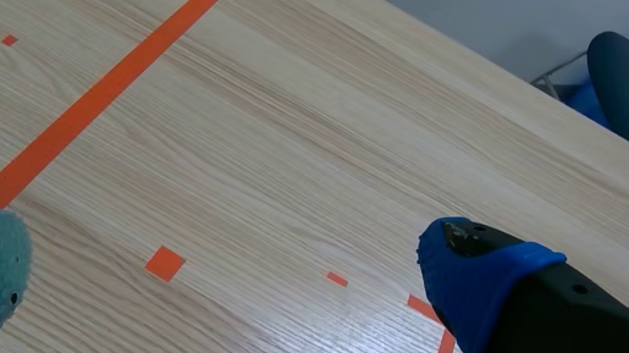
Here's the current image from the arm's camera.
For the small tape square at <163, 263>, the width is 1.9 cm.
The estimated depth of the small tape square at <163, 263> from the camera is 31.4 cm.
